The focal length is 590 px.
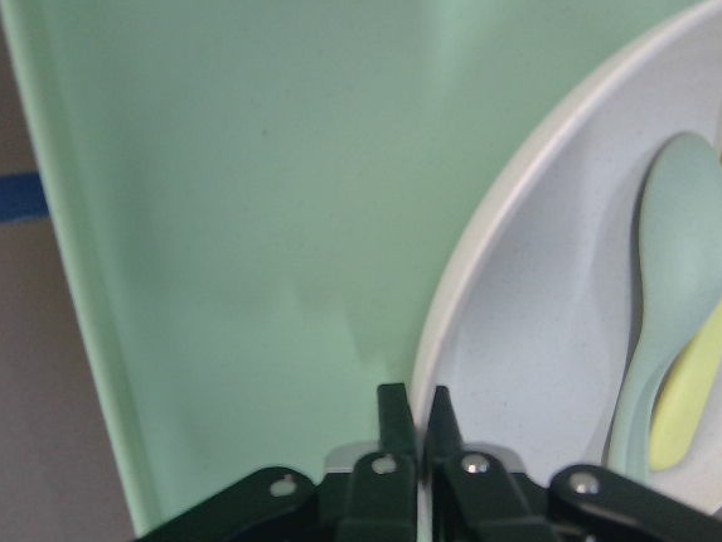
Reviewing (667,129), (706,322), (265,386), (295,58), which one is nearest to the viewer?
(295,58)

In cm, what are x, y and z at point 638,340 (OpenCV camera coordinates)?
(11.5, 2.9, 24.2)

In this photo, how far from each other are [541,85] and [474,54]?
0.094 feet

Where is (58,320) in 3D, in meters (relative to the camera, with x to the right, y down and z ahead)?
(-0.076, 0.013, 0.149)

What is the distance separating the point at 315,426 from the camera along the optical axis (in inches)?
7.51

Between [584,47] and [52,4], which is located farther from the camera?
[584,47]

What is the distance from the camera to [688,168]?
0.210 meters

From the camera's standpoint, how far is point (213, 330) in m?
0.167

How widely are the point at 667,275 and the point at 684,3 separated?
0.325 feet

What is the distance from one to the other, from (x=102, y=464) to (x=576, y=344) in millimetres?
166

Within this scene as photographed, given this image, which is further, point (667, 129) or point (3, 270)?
point (667, 129)

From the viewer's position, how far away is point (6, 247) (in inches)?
5.53

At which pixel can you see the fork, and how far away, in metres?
(687, 414), 0.256 metres

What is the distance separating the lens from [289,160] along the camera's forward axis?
16.5 centimetres

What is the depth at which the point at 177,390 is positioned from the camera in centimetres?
16.7

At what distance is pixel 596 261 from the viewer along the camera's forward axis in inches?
8.37

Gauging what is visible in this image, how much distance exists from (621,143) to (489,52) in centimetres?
5.5

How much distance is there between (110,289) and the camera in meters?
0.153
